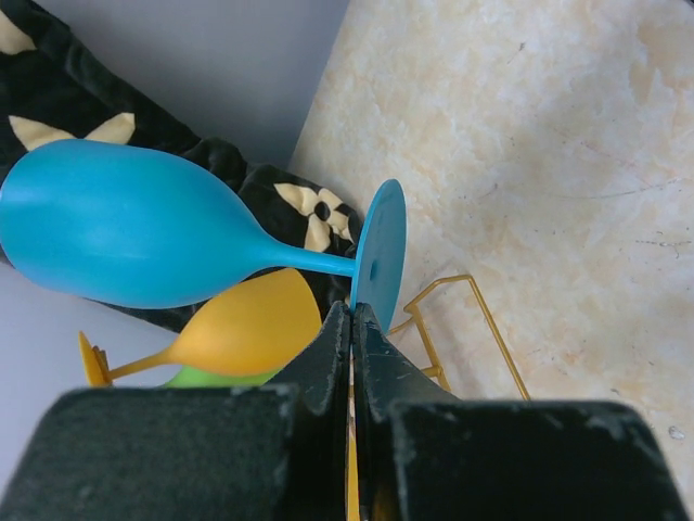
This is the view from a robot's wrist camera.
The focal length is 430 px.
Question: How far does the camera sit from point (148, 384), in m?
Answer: 0.689 m or so.

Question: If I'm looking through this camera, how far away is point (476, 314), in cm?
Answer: Around 43.5 cm.

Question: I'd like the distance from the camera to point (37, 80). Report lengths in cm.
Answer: Looks like 49.3 cm.

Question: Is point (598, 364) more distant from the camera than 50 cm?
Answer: no

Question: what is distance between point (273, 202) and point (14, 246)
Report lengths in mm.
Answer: Just about 441 mm.

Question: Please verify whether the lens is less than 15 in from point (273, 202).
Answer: no

